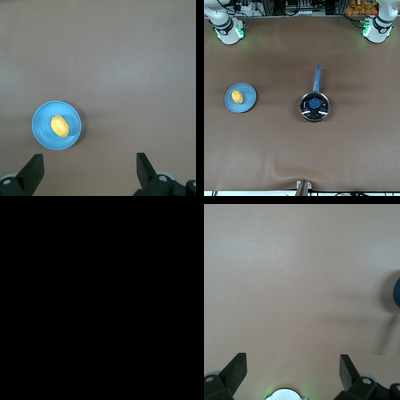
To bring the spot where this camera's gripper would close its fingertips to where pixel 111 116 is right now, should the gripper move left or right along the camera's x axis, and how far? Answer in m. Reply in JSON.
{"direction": "right", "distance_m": 0.063}

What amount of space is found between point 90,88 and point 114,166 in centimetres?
33.4

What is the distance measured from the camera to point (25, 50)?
0.638m

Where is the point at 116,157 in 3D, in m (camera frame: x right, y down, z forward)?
(0.075, 0.243, 0.646)

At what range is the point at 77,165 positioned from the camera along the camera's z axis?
65.4 centimetres

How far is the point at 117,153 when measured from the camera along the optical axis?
2.114 ft

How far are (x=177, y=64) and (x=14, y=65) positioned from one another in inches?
25.77

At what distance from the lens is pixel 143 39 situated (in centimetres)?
61.7

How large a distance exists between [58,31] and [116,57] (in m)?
0.251

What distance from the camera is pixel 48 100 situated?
0.645 m

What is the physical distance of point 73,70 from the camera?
2.081ft

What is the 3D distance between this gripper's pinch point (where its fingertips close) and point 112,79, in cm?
49.0

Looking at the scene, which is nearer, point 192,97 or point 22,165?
point 192,97

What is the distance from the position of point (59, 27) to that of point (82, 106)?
328 mm

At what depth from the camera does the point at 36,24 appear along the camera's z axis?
631mm

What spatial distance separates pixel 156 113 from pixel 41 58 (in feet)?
1.671

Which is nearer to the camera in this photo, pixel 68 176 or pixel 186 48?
pixel 186 48

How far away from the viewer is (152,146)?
0.637 metres

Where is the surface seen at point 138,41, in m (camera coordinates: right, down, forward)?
(0.160, -0.224, 0.618)

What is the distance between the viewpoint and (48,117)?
64.3 cm

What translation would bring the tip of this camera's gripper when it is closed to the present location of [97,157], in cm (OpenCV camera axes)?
(0.4, 18.5, 48.5)

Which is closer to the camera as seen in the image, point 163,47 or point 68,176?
point 163,47

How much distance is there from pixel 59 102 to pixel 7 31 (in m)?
0.356

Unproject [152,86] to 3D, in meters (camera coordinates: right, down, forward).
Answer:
(0.219, -0.046, 0.625)

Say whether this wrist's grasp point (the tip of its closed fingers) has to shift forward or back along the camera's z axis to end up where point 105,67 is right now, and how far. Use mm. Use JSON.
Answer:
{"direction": "forward", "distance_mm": 465}
